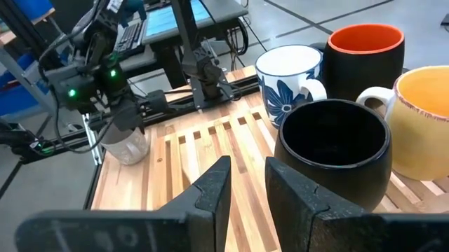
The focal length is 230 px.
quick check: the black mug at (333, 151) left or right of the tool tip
Right.
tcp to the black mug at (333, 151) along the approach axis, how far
13.0 centimeters.
